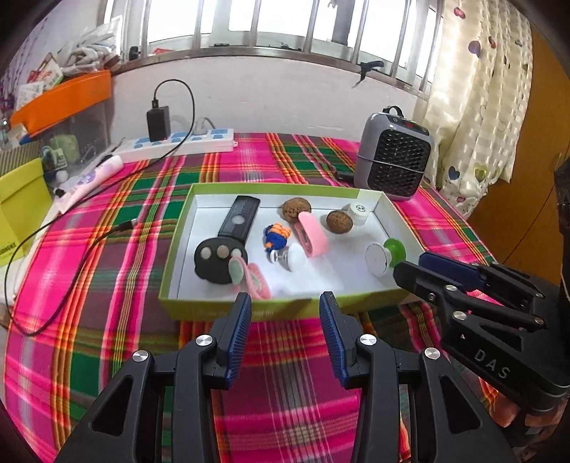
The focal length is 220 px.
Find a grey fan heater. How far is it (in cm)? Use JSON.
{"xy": [394, 157], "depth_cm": 26.4}
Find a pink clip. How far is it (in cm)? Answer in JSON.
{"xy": [255, 281], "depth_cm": 16.1}
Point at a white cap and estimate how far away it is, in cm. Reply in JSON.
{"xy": [360, 212], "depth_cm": 25.0}
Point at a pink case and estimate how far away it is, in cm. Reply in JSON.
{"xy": [314, 233], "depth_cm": 20.7}
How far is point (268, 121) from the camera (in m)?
0.510
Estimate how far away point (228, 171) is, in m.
0.315
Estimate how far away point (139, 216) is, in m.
0.226
